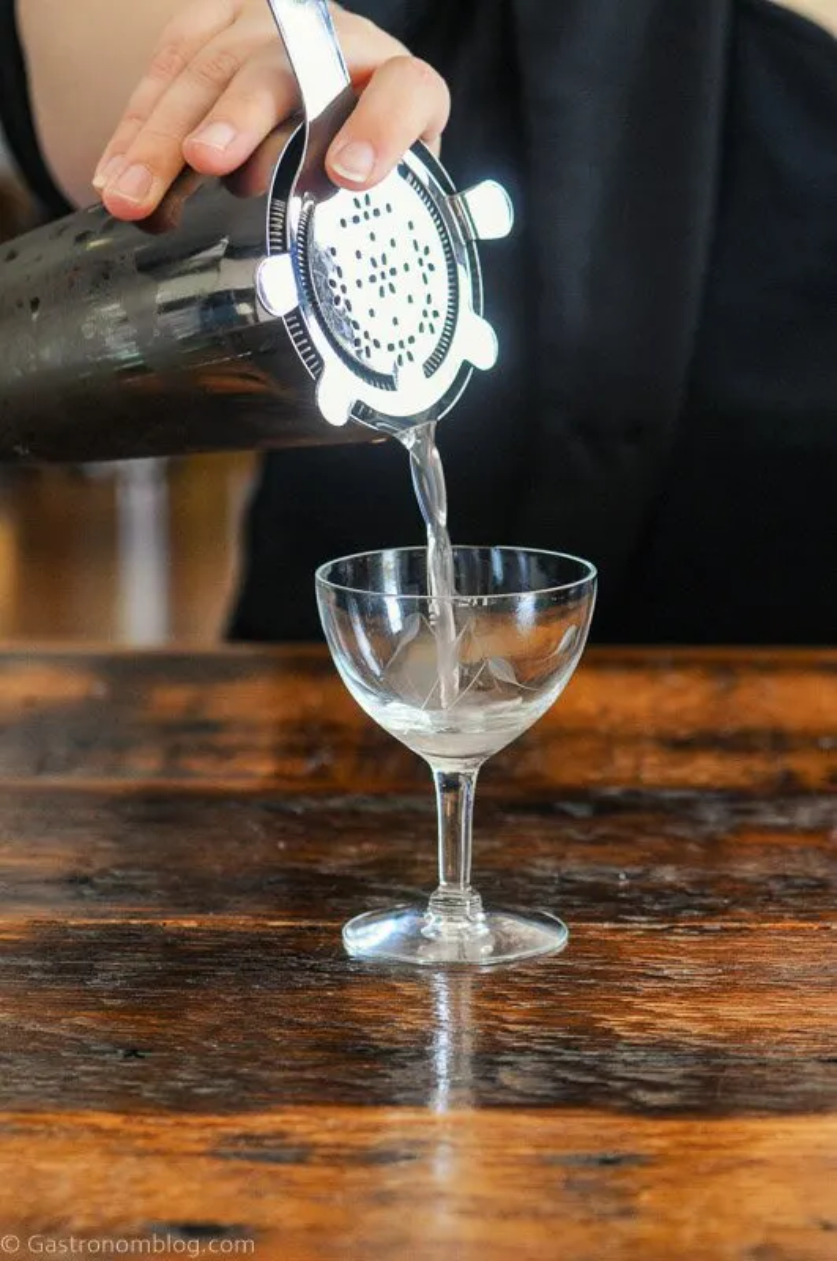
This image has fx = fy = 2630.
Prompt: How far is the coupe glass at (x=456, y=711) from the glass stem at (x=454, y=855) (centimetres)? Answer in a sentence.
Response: Measured point to point, the coupe glass at (x=456, y=711) and the glass stem at (x=454, y=855) are 5 cm apart.

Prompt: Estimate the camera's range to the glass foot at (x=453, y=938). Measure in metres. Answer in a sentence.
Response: The camera is separated from the glass foot at (x=453, y=938) by 0.76 m.

